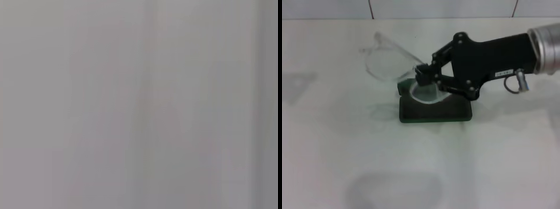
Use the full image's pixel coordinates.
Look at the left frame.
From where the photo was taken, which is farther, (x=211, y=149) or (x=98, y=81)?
(x=211, y=149)

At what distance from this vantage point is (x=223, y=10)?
0.976m

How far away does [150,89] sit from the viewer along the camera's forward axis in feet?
2.467

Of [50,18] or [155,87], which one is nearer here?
[50,18]

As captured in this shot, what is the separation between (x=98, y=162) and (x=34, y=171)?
0.103 m

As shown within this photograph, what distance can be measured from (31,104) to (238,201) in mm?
533

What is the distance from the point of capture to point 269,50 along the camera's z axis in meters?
1.073

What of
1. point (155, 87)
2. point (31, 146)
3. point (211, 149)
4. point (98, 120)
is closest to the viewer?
point (31, 146)

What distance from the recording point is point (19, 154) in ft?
1.786

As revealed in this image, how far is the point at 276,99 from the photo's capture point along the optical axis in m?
1.045

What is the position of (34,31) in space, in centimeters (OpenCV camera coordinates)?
(-10.1, -7.2, 56.7)

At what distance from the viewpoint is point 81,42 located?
0.630 metres

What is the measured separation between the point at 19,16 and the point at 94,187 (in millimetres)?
205

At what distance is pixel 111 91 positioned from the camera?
0.676 metres

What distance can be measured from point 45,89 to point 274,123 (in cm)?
57.4

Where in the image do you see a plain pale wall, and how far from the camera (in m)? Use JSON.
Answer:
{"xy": [166, 82], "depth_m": 0.791}

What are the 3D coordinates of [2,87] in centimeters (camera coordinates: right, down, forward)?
(-12.2, -1.5, 52.9)

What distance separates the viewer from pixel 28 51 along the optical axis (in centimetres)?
56.0
